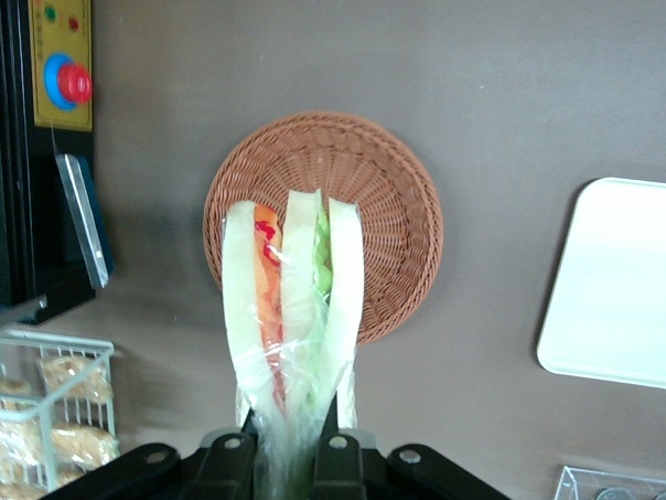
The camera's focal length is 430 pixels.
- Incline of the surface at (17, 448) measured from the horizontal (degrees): 9°
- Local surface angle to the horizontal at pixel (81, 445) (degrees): 12°
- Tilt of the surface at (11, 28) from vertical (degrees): 24°
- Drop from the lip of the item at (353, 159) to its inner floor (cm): 4.3 cm
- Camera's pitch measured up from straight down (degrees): 15°
